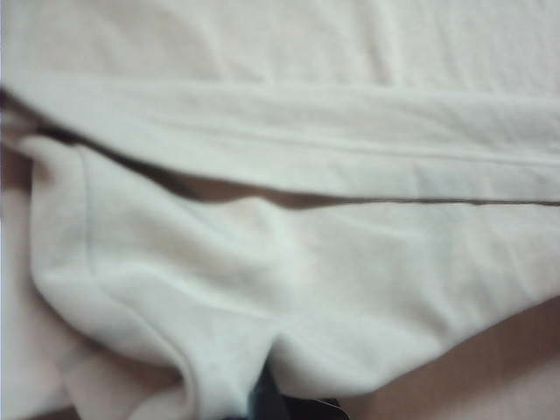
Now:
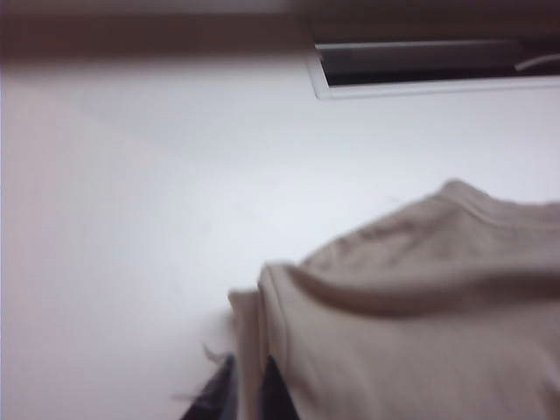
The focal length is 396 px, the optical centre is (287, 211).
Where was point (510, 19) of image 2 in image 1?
out of view
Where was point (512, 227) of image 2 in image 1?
out of view
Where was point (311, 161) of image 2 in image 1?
out of view
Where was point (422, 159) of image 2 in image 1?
out of view
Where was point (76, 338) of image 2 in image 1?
out of view
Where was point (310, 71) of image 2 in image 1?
out of view
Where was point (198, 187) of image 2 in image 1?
out of view
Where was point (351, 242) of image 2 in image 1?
out of view
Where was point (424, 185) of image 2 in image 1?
out of view
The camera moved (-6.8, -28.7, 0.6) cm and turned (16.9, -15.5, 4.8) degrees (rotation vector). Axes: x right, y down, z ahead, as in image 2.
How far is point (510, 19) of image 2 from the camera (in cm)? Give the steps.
Same point in image 1: out of view, so can't triangulate
Estimated depth ≈ 44.2 cm
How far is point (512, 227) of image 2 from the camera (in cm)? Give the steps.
Same point in image 1: out of view, so can't triangulate
Estimated depth ≈ 31.3 cm
